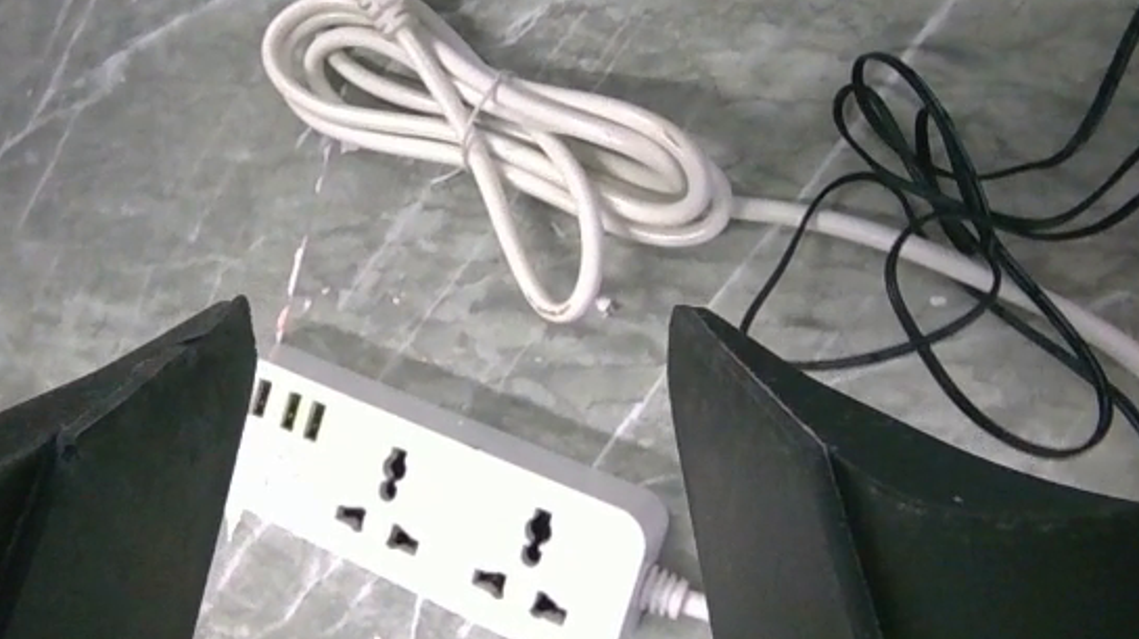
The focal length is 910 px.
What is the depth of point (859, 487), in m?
0.074
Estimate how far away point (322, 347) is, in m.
0.331
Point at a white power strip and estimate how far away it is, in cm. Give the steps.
Position in the image: (496, 527)
Endpoints: (426, 597), (493, 430)
Size in the image = sqrt((493 - 426)^2 + (597 - 430)^2) = 180 px
Actual size ≈ 5.3 cm
Depth = focal length * actual size / size in the image = 910 * 5.3 / 180 = 26.8 cm
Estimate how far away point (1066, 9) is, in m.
0.256
